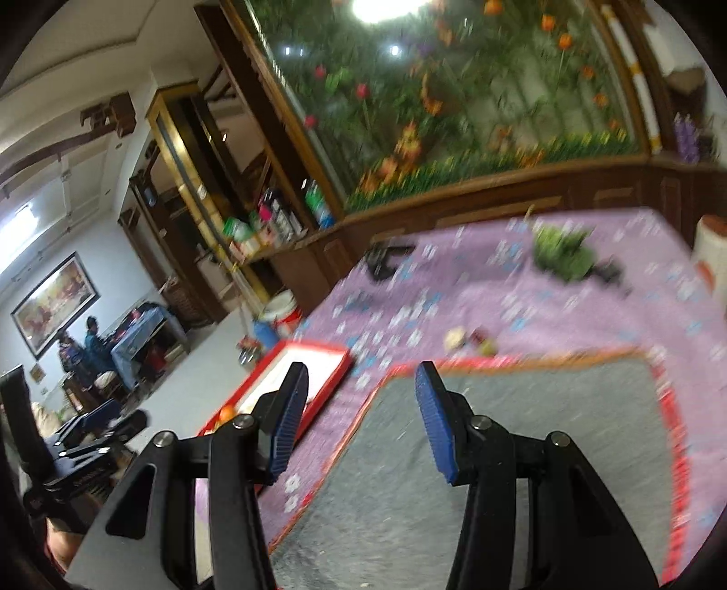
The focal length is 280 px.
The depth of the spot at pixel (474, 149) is 1.12 m.
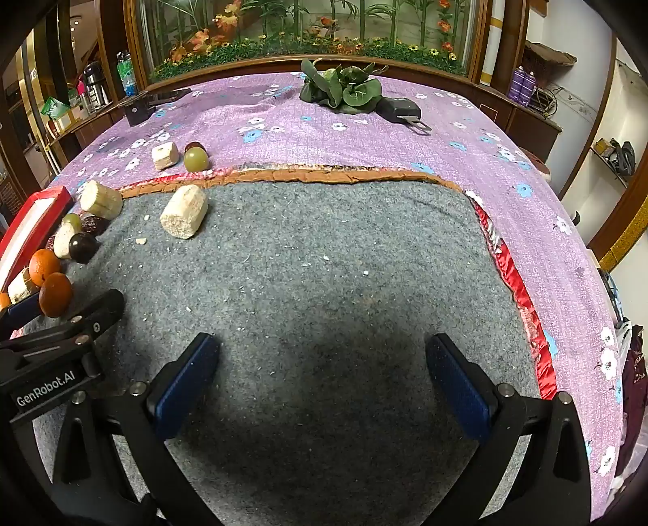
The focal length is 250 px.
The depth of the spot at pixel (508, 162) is 0.23 m.
